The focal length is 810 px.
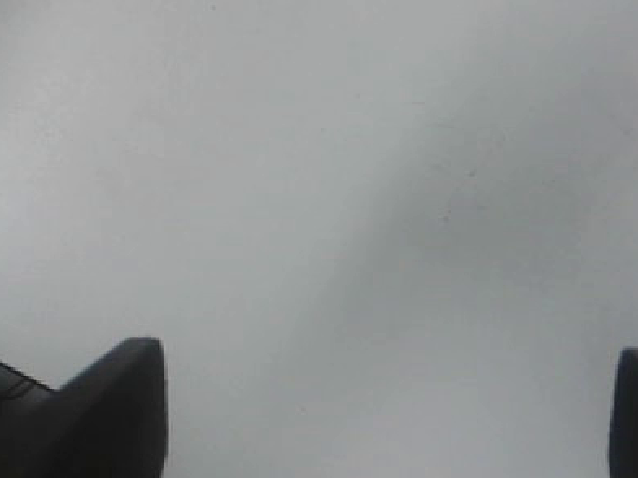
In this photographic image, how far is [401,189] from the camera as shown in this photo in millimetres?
335

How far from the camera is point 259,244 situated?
13.24 inches

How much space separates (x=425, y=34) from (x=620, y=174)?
10.4 cm

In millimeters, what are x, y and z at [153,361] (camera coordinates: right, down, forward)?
(-22, 16, 112)

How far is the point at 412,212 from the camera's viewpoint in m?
0.34

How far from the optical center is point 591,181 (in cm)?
33.8

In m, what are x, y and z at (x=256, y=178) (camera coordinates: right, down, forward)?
(-0.025, -0.025, 0.331)

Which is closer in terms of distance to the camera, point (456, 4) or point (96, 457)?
point (96, 457)

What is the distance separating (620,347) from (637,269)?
1.39 inches

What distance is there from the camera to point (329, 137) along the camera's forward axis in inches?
12.99

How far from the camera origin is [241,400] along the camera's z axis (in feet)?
1.14

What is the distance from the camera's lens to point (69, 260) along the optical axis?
0.33 m

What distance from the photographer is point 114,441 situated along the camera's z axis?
0.10m

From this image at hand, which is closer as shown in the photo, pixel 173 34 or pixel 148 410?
pixel 148 410

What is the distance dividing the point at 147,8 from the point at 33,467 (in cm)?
26.1

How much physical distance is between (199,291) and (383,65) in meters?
0.12

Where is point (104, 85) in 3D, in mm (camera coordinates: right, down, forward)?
(-82, -59, 321)

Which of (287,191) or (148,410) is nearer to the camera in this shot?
(148,410)

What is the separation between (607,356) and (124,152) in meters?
0.22

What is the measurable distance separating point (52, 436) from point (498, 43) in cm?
27.6

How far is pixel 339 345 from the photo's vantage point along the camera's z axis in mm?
344
